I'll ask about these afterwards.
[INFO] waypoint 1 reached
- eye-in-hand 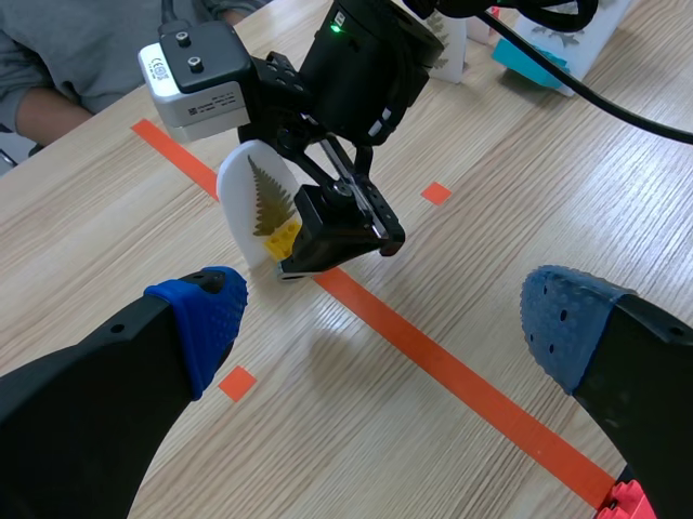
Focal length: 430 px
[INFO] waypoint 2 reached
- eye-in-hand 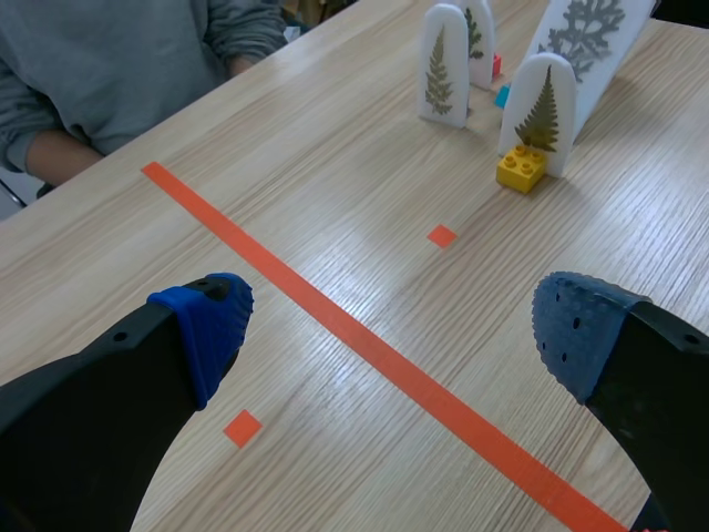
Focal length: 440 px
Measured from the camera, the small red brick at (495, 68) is 49.4 centimetres away.
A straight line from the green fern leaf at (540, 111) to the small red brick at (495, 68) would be 16.9 centimetres long.
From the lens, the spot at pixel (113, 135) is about 69.1 centimetres away.
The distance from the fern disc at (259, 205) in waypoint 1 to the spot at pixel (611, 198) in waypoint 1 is 27.0 centimetres.
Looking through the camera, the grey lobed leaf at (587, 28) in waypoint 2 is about 38.5 centimetres away.
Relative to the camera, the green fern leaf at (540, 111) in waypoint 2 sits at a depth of 35.9 centimetres.
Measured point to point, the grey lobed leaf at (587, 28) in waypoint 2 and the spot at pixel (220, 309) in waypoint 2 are 43.4 centimetres apart.
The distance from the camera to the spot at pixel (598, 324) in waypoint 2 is 9.4 centimetres.
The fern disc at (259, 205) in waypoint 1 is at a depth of 29.2 centimetres.
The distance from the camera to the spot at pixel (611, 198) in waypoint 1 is 33.1 centimetres.
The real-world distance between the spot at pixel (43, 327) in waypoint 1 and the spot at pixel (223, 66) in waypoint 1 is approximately 28.6 centimetres.
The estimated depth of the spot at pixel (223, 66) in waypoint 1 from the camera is 19.6 centimetres.
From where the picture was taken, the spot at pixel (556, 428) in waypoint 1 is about 25.2 centimetres away.
